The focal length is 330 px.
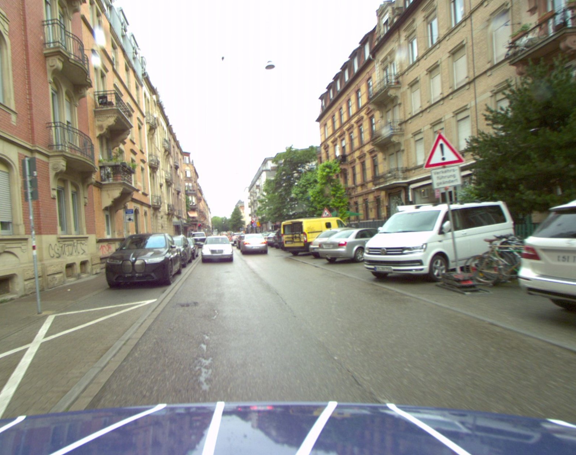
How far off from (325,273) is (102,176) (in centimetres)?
1112

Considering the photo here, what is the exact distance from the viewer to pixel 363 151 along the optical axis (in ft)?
113

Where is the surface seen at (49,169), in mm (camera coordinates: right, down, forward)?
(-7848, -1927, 9661)

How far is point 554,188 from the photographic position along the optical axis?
13894 mm

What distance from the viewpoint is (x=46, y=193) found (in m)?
9.46

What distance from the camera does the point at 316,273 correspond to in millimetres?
12888

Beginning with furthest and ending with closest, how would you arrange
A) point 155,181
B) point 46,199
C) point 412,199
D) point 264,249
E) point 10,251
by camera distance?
point 155,181
point 412,199
point 264,249
point 46,199
point 10,251

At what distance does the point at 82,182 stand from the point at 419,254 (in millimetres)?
12184

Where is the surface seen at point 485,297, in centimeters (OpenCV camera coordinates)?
(392, 146, 778)

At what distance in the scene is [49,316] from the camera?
20.6ft

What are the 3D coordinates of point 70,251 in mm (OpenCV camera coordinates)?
(-7958, 853, 10837)

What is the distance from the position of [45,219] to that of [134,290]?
3.71 meters

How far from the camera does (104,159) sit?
1538 centimetres

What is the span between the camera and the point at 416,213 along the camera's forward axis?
1113 centimetres

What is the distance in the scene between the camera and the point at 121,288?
9929 millimetres

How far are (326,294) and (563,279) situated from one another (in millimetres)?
4537

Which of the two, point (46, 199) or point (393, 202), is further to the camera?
point (393, 202)

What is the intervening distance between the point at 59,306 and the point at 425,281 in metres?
9.67

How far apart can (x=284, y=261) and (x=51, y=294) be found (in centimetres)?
1136

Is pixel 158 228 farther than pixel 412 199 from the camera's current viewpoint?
Yes

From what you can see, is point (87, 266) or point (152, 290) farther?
point (87, 266)

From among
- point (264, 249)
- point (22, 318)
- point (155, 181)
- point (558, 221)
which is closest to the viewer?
point (558, 221)

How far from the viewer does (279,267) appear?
15395 mm
